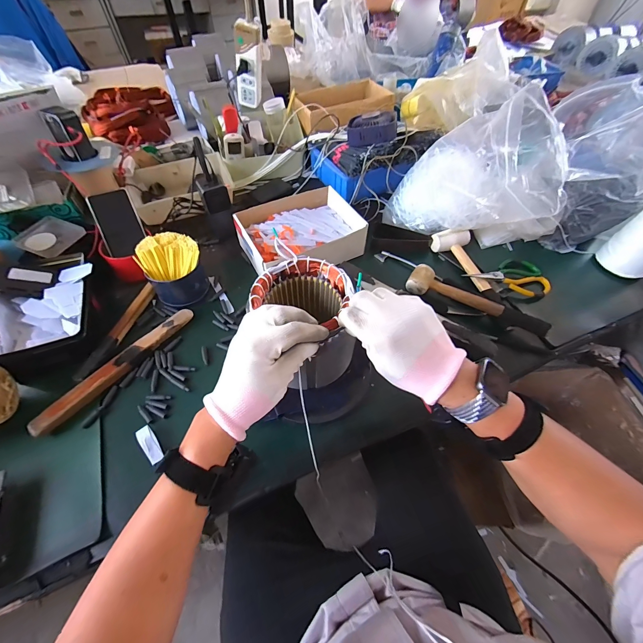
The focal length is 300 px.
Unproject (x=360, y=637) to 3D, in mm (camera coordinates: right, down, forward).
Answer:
(42, 334, 317)

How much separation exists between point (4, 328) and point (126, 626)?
52.6 cm

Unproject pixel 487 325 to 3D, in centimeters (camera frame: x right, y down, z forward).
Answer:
(33.7, 0.7, 61.0)

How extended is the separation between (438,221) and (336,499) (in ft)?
3.207

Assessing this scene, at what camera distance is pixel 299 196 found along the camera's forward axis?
74.0 centimetres

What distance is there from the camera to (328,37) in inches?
45.10

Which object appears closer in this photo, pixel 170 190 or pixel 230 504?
pixel 230 504

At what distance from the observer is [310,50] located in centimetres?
114.2

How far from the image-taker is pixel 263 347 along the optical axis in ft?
0.969

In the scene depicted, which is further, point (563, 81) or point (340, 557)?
point (563, 81)

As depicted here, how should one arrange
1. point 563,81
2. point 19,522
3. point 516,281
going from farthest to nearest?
point 563,81
point 516,281
point 19,522

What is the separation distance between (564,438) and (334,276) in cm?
31.2

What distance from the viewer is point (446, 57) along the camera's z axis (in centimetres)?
101.2

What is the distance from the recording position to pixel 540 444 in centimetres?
29.8

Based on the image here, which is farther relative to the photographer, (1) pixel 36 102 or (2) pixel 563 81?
(2) pixel 563 81

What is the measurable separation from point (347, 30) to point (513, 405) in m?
1.559

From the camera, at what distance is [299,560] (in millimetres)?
535

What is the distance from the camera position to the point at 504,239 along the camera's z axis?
28.71 inches

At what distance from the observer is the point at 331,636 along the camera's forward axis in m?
0.390

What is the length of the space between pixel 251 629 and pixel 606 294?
0.944m

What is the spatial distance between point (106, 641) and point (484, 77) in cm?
130.9

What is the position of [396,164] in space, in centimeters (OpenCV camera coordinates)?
(18.5, -38.7, 73.9)

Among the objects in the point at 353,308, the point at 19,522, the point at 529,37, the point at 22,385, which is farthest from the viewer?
the point at 529,37
